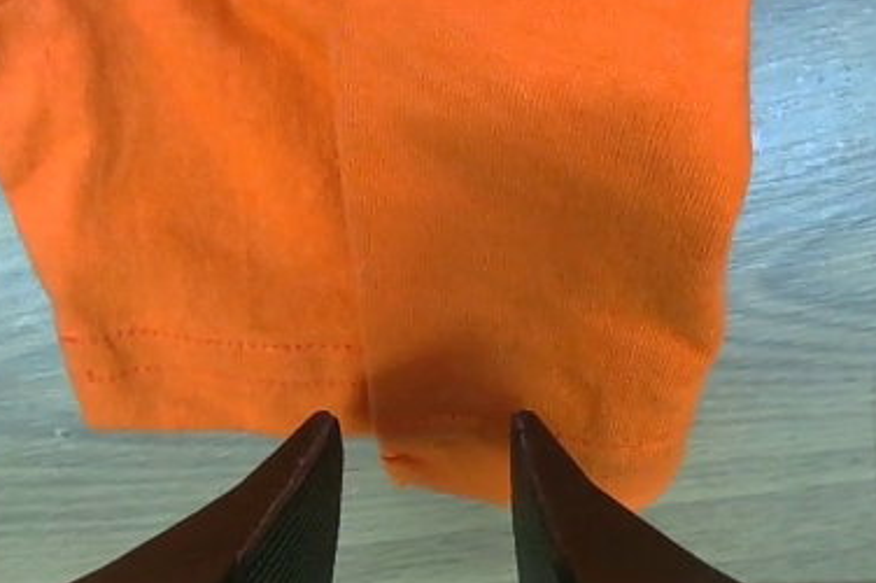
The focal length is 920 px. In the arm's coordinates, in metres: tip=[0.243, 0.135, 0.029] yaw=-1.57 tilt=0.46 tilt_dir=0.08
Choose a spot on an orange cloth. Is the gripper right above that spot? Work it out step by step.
Orange cloth: pixel (341, 57)
Going straight down, the gripper lands at: (425, 404)
Error right in the picture ≈ -0.010 m
Error up in the picture ≈ 0.059 m
Picture right, in the arm's axes = (cos(yaw), sin(yaw)) = (cos(-1.57), sin(-1.57)) = (0.001, -1.000)
Picture up, in the arm's axes = (-sin(yaw), cos(yaw)) = (1.000, 0.001)
Move = error right × picture right + error up × picture up = -0.010 × (0.001, -1.000) + 0.059 × (1.000, 0.001) = (0.059, 0.010) m
Target = tip + move = (0.243, 0.135) + (0.059, 0.010) = (0.302, 0.145) m
Length of the move = √(0.059² + 0.010²) = 0.060 m
Lined up (within 0.02 m)? 0.060 ≥ 0.02, so no
